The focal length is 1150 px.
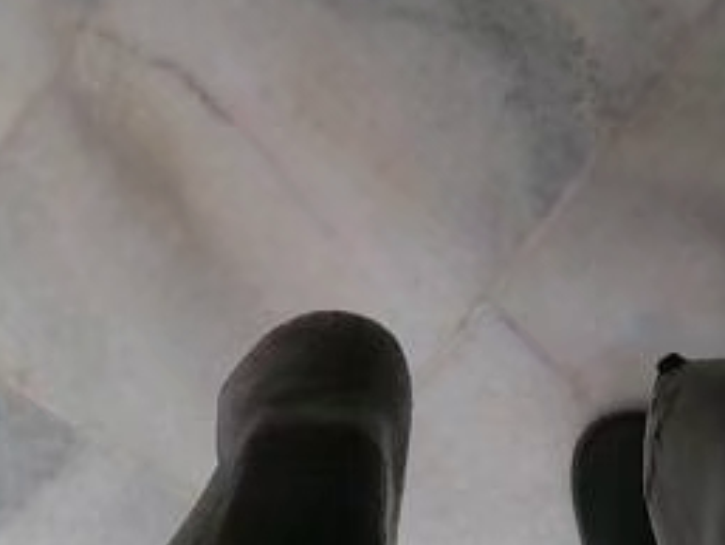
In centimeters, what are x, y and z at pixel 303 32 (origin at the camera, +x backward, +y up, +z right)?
(-66.8, 13.9, -3.3)

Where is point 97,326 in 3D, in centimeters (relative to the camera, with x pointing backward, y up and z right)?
(-68.9, -3.1, -15.5)

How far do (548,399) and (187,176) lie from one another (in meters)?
0.246

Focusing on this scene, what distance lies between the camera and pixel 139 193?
0.684m

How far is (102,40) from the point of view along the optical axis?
0.683m

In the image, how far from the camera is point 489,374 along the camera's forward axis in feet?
2.155

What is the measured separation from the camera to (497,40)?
652mm

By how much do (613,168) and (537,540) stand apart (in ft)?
0.710

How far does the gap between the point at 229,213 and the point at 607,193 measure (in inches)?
8.59

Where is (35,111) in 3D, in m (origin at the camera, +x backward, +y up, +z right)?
(-0.690, 0.095, -0.193)

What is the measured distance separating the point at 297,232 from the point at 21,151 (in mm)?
173

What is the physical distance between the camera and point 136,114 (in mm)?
682

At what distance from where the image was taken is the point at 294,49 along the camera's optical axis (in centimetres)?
66.9

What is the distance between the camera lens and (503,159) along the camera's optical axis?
2.142 feet

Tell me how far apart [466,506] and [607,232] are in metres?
0.176

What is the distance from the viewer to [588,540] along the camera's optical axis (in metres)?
0.617

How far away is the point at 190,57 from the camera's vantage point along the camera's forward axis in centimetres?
67.7
